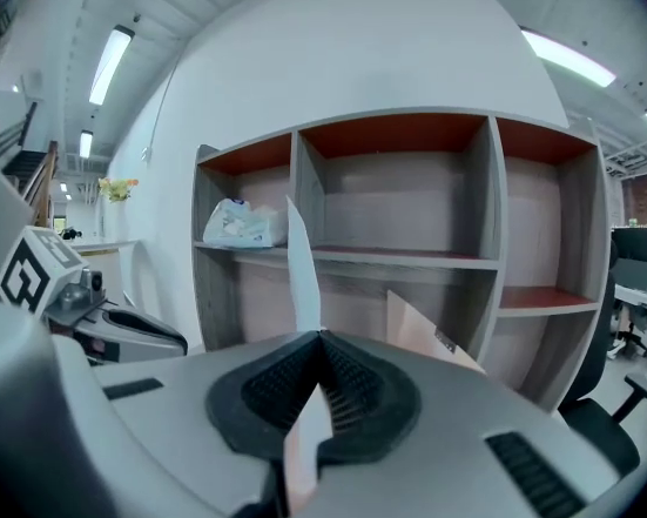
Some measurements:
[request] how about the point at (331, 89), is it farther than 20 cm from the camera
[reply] yes
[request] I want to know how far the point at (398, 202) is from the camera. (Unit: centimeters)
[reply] 33.4
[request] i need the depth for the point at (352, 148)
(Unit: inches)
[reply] 12.5
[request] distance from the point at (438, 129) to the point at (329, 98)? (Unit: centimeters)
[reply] 29.6
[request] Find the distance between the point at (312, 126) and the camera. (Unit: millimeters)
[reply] 243
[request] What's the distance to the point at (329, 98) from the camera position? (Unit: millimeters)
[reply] 348
